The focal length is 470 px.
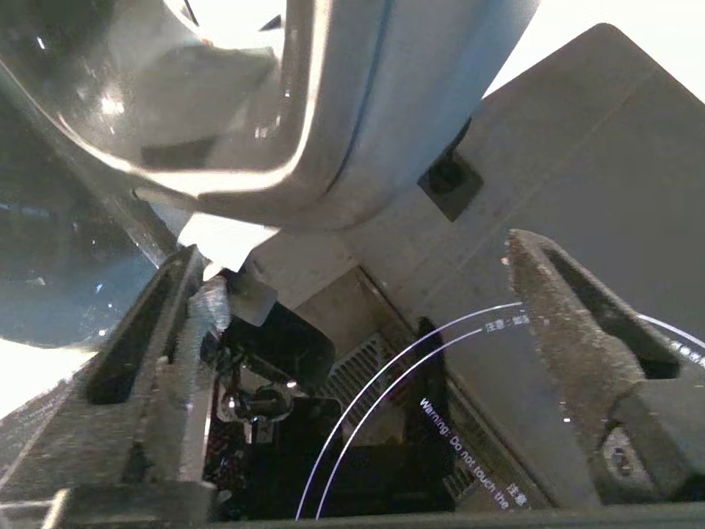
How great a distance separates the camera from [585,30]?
0.200 meters

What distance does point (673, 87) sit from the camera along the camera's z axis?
0.191 m

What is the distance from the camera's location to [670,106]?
0.619 feet

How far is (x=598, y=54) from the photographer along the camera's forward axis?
0.198 m

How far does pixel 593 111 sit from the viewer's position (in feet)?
0.623

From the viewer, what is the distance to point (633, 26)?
0.655 feet
